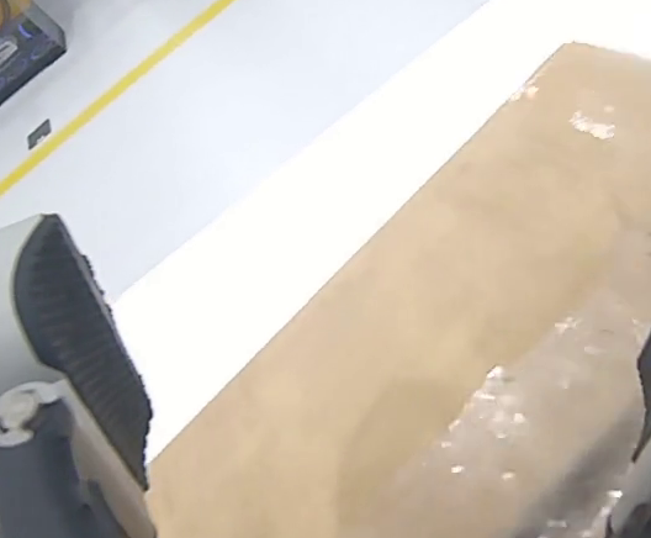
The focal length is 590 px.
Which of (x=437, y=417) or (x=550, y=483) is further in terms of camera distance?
(x=437, y=417)

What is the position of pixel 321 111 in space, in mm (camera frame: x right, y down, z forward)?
(-11, -410, 1525)

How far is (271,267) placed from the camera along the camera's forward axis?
488 millimetres

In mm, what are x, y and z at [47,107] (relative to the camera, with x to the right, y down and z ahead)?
(-1079, -625, 2318)

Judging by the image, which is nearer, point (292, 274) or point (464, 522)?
point (464, 522)

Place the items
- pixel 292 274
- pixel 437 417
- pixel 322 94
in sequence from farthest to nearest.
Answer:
pixel 322 94 > pixel 292 274 > pixel 437 417

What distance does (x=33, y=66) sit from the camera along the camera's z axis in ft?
8.222

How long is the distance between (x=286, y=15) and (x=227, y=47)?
22.5cm

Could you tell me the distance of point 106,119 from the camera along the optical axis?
206.4 cm

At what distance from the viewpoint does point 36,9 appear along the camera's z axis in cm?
250.3

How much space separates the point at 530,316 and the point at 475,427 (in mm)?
38

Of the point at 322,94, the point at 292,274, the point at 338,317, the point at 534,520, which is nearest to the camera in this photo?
the point at 534,520

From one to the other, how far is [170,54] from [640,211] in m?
2.124

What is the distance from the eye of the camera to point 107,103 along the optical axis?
6.921 ft

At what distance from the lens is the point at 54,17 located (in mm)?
2781

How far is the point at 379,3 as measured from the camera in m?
1.635

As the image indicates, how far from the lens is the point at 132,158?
1857mm

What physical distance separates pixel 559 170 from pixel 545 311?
55mm

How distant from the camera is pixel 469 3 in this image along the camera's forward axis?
1452mm

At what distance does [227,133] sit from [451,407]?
1588 millimetres

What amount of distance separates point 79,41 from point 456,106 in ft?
8.115

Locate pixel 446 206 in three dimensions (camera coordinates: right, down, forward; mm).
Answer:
(46, -23, 219)

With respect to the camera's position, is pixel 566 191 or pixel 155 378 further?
pixel 155 378
